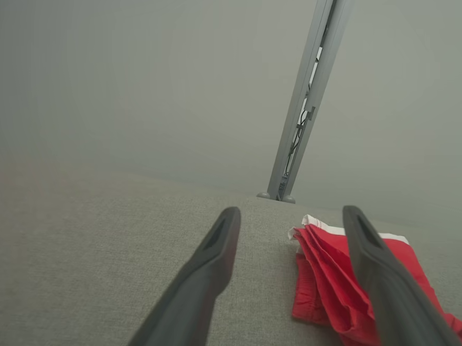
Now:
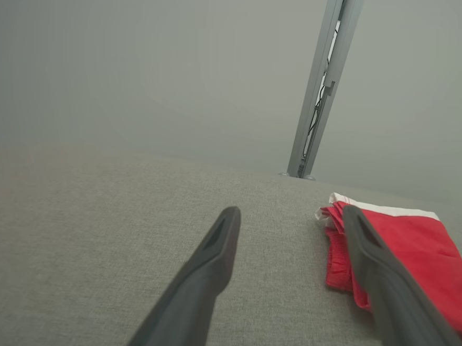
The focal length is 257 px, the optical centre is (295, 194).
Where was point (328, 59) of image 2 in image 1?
[309, 84]
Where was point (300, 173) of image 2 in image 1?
[280, 192]
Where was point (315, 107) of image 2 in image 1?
[298, 126]
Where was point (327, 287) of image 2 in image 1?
[293, 317]
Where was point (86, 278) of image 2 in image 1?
[44, 308]
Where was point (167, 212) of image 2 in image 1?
[135, 236]
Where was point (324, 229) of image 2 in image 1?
[295, 256]
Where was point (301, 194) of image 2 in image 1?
[276, 218]
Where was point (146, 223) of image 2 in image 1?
[112, 248]
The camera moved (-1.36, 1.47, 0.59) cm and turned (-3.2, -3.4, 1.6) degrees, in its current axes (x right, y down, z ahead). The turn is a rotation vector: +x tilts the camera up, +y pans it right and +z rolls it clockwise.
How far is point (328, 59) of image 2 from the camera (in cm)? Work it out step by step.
Match in image 1: (309, 84)
Lens distortion: small
With the camera's turn undone = (309, 84) rotated by (3.2, 3.4, -1.6) degrees = (322, 65)
Shift in x = 322 − 328 = -6 px, too small to triangulate
Depth by eye ≈ 60.9 cm
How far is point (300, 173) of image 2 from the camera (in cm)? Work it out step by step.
Match in image 1: (280, 192)
Lens distortion: small
With the camera's turn undone = (280, 192) rotated by (3.2, 3.4, -1.6) degrees = (295, 178)
Shift in x = 295 − 300 = -5 px, too small to triangulate
Depth by eye ≈ 76.4 cm
